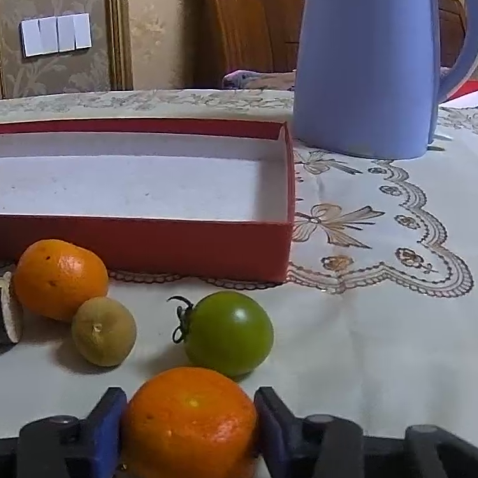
> A robot computes the horizontal offset from the small yellowish fruit located at (x=101, y=325) to the green tomato located at (x=225, y=331) in image pixels, with x increasing rightward. Is that offset positive or negative?
Positive
> Suppose the small yellowish fruit located at (x=101, y=325) gets towed away from the blue kettle. Which side of the small yellowish fruit located at (x=101, y=325) is at the front, left or right?
Left
> With the camera held level facing south, which way from centre lies the blue kettle, west or east?
West
> If the blue kettle and the small yellowish fruit located at (x=101, y=325) were slid sideways until both sat on one line of sight from the camera, which would block the view of the other, the small yellowish fruit located at (x=101, y=325) or the blue kettle?
The small yellowish fruit
> If you scatter-plot the objects' pixel coordinates on matplotlib's default y-up axes without inverting them, which of the blue kettle or the green tomato located at (x=225, y=331) is plotted lower?
The blue kettle
> Using top-left origin pixel coordinates, which of the small yellowish fruit located at (x=101, y=325) or the blue kettle has the maximum vertical coordinate?
The small yellowish fruit
